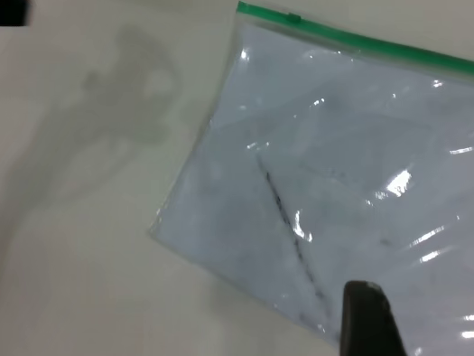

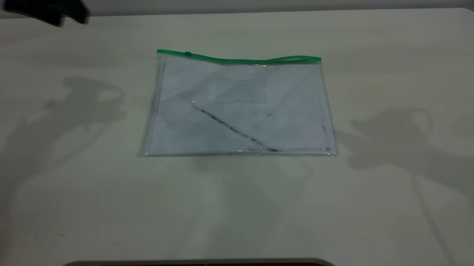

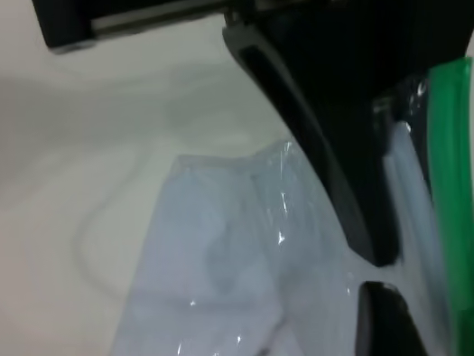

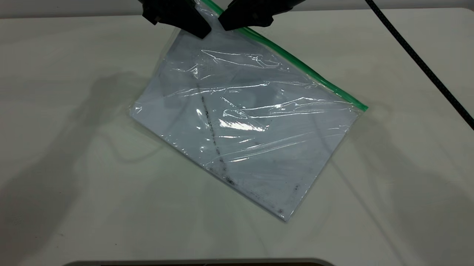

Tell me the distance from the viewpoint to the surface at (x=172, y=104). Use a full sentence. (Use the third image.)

Along the camera's viewing axis, the surface at (x=172, y=104) is 36.8 centimeters out.

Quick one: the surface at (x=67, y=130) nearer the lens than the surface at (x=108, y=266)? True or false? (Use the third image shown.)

False

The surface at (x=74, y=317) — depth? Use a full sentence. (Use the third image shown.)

The camera is separated from the surface at (x=74, y=317) by 30.7 centimeters.

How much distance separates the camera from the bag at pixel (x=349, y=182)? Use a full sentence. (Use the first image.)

The bag at pixel (x=349, y=182) lies at roughly 41.4 centimeters from the camera.

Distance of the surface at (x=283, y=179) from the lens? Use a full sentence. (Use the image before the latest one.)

The surface at (x=283, y=179) has a depth from the camera of 33.0 centimeters.

